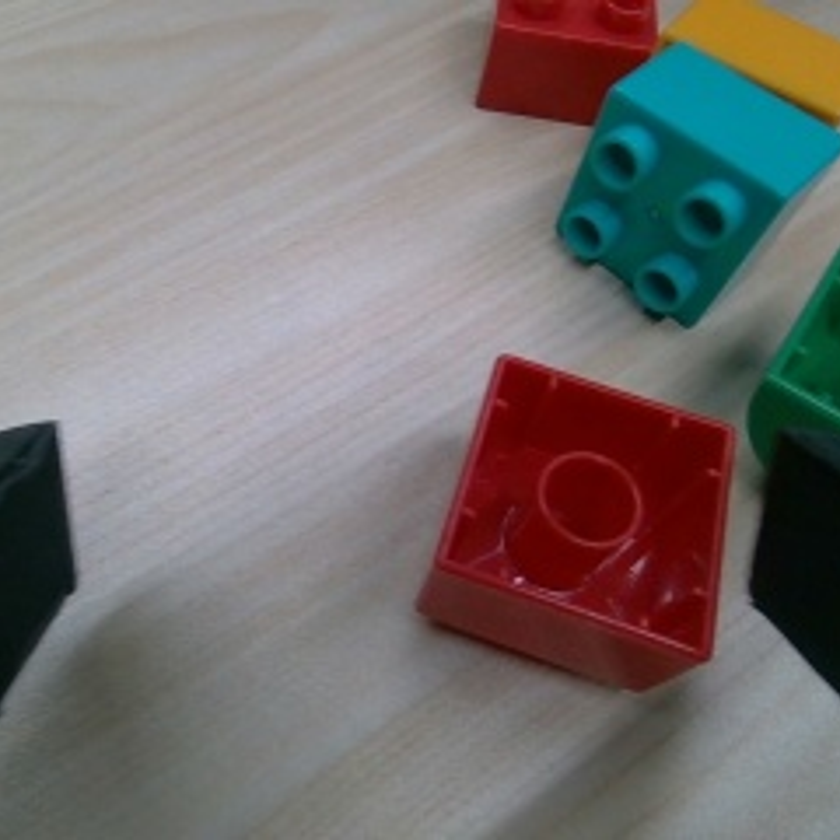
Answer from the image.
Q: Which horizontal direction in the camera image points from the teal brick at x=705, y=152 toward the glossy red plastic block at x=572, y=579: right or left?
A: Left
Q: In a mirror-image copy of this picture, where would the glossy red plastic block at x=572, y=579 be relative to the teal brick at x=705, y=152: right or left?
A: Right
